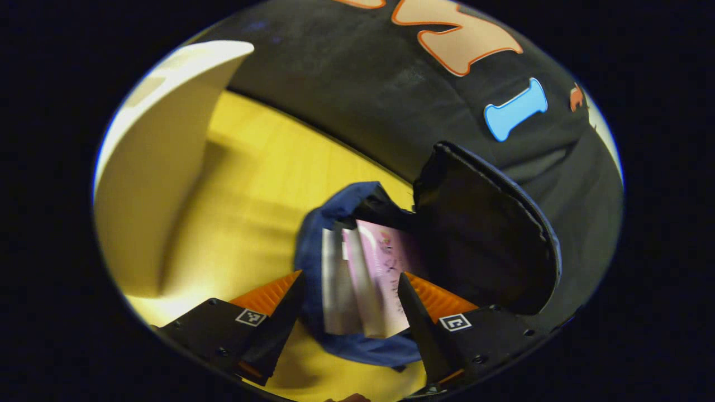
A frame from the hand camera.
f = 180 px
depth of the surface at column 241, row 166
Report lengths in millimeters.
Depth: 212 millimeters.

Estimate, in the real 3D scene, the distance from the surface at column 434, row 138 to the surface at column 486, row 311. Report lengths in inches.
approx 16.4 inches

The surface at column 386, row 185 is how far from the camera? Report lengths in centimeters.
Maybe 47.8 centimeters.

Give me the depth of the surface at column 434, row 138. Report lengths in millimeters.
Its depth is about 375 millimeters.

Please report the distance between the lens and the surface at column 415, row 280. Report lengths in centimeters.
12.6 centimeters, roughly.

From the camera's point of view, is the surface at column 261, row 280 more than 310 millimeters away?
No.

